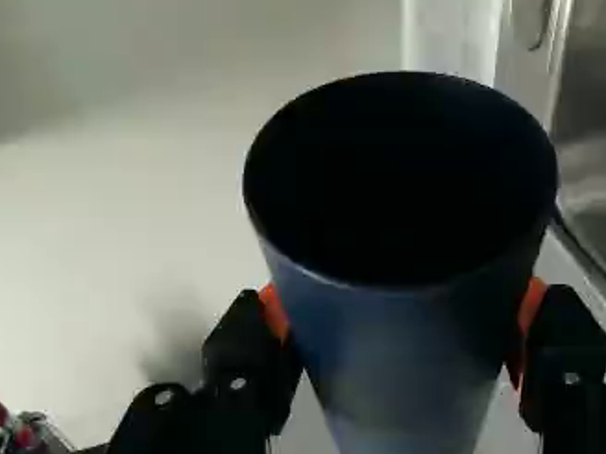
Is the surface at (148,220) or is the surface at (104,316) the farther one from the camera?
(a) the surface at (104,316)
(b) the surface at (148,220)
(a)
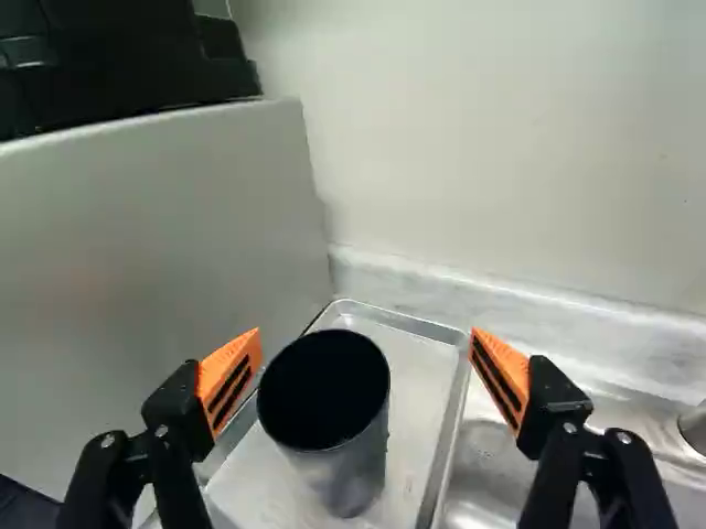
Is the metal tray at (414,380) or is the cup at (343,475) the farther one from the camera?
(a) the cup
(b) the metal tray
(b)
